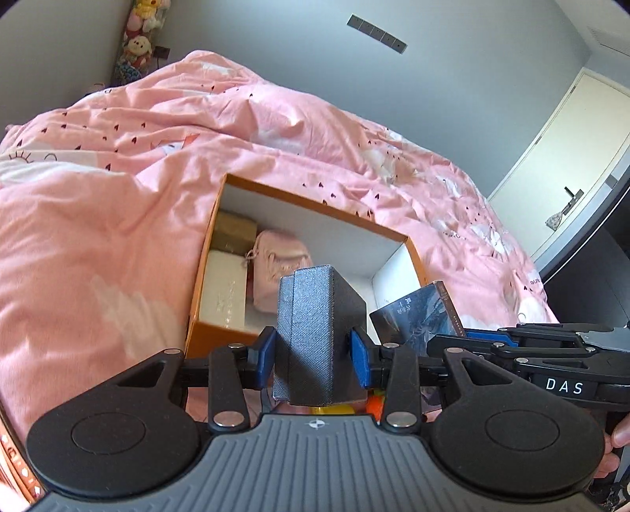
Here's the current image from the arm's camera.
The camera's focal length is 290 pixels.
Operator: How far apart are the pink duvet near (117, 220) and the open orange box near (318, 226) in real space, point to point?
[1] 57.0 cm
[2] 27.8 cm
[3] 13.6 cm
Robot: 2
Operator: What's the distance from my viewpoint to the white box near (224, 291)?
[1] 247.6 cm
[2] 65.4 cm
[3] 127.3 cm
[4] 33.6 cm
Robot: 4
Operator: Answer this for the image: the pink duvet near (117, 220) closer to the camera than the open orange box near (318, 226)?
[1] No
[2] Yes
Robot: 2
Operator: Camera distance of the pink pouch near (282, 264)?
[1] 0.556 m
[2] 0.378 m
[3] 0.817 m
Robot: 2
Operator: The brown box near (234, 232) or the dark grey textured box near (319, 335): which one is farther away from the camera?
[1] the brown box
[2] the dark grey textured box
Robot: 1
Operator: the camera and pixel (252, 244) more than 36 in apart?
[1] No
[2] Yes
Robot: 1
